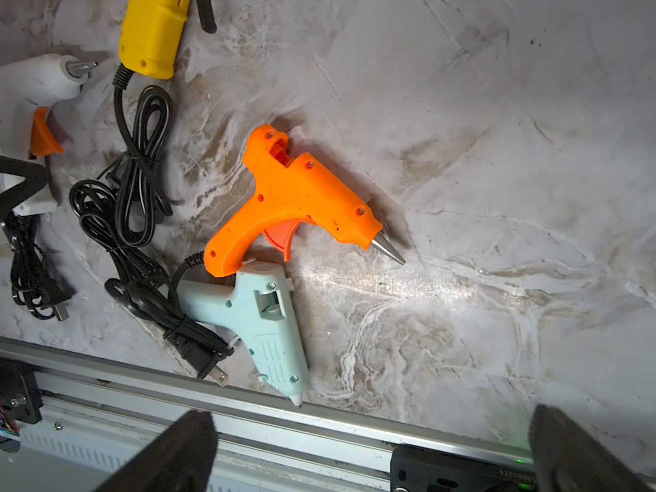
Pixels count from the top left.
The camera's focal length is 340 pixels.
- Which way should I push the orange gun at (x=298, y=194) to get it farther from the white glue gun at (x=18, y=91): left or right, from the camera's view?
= right
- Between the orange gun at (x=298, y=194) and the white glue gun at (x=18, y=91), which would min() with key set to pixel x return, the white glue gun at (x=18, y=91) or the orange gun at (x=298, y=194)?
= the white glue gun
